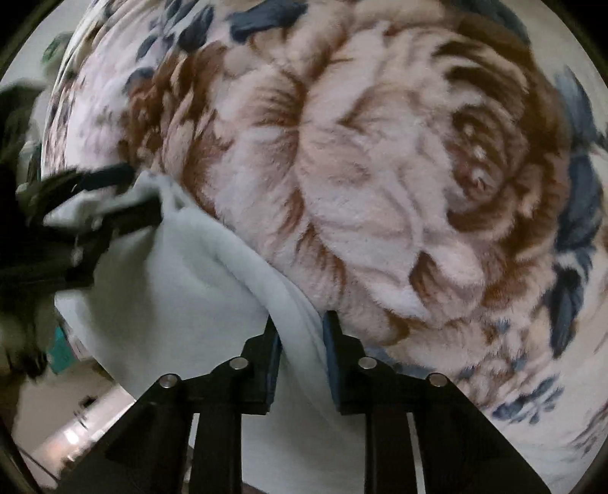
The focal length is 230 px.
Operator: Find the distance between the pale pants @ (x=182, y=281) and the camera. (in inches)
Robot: 5.1 in
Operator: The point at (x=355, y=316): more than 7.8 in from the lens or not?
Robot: no
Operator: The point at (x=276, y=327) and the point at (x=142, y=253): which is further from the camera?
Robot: the point at (x=142, y=253)
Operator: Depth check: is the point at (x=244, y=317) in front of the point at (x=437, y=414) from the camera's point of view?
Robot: no
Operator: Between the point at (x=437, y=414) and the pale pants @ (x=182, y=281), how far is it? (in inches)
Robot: 5.6 in
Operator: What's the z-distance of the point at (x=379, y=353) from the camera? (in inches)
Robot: 4.2 in
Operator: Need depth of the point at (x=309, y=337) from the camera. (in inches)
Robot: 3.7 in
